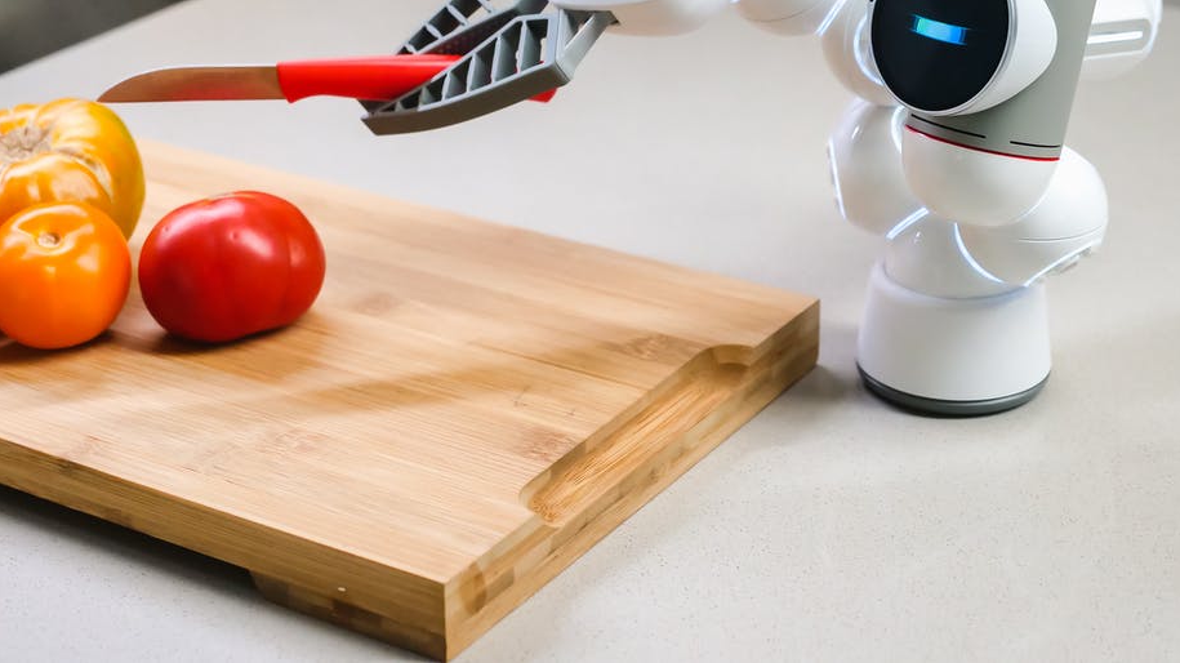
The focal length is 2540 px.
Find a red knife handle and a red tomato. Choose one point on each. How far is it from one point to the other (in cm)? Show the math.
Red knife handle: at (365, 76), depth ≈ 102.4 cm
Red tomato: at (230, 267), depth ≈ 108.6 cm
Offset across the image ≈ 9.9 cm
Depth offset = 108.6 - 102.4 = 6.2 cm
Straight-line distance = sqrt(offset across the image^2 + depth offset^2) = sqrt(9.9^2 + 6.2^2) = 11.7 cm
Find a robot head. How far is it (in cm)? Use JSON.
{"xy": [985, 39], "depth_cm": 94.4}
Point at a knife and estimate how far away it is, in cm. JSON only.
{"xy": [288, 79], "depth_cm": 103.9}
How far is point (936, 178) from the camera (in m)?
0.99
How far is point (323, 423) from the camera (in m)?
1.04
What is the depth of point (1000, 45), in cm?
94.1
